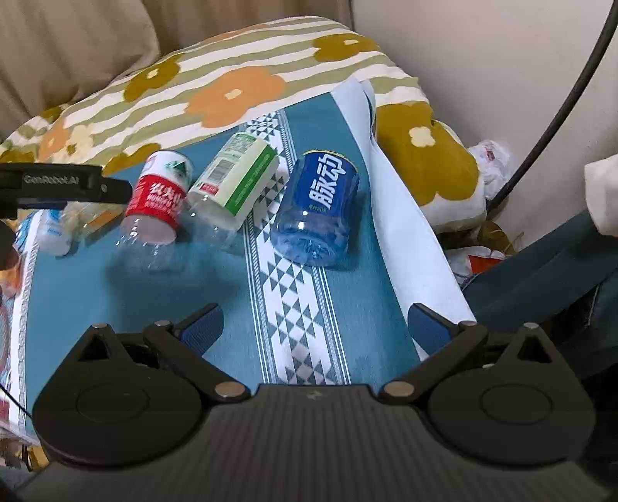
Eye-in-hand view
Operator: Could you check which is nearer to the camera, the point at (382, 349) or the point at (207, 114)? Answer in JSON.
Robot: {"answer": "point at (382, 349)"}
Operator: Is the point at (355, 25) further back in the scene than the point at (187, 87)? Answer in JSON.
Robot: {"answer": true}
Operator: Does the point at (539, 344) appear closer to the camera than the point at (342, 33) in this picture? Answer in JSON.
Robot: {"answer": true}
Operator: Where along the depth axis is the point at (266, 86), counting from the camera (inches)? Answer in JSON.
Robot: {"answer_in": 28.2}
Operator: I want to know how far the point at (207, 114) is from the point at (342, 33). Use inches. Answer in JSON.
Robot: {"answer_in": 23.2}
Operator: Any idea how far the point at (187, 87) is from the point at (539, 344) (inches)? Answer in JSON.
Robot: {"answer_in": 39.4}
